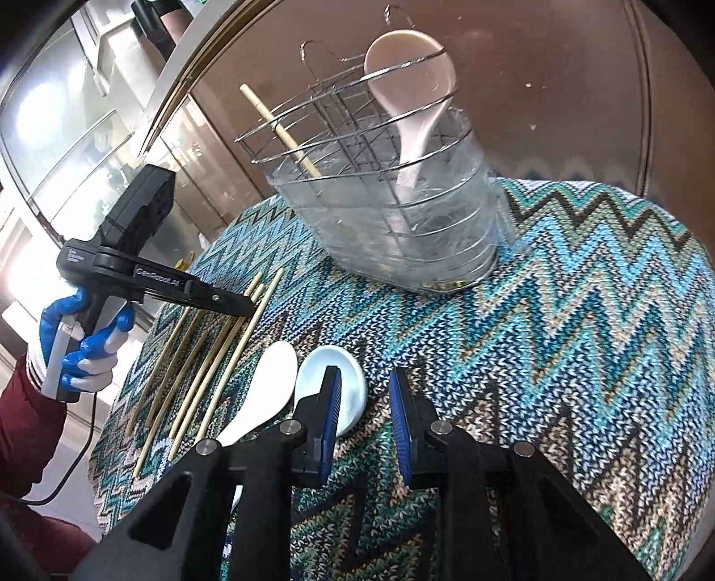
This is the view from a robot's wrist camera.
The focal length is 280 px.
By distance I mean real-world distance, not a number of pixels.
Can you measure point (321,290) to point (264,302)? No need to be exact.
Just about 6 centimeters.
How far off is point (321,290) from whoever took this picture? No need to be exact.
22 centimeters, roughly.
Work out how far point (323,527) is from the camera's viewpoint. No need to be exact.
It's 11 centimeters away.
